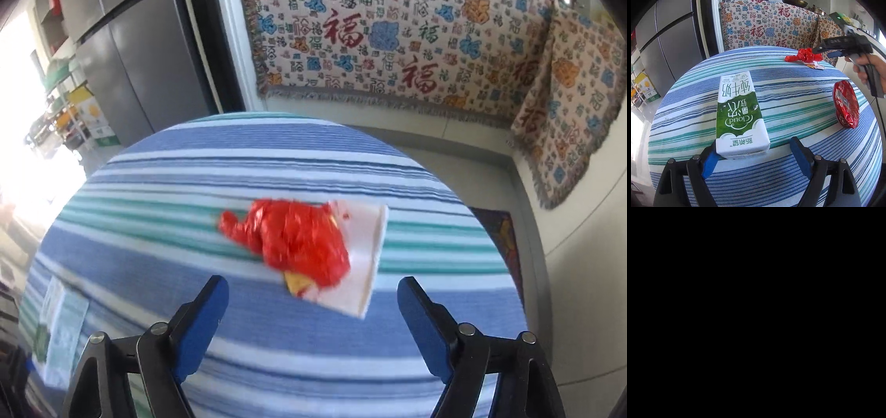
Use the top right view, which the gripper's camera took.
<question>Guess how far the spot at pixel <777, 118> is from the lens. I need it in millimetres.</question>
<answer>142 millimetres.</answer>
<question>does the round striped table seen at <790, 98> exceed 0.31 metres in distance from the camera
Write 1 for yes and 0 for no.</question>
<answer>0</answer>
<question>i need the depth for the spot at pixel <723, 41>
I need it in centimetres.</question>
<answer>66.5 centimetres.</answer>
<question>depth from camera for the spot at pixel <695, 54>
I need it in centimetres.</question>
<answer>63.1 centimetres.</answer>
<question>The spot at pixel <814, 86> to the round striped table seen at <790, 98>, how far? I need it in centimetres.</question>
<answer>8.6 centimetres.</answer>
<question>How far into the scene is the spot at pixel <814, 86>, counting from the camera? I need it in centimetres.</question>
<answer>19.4 centimetres.</answer>
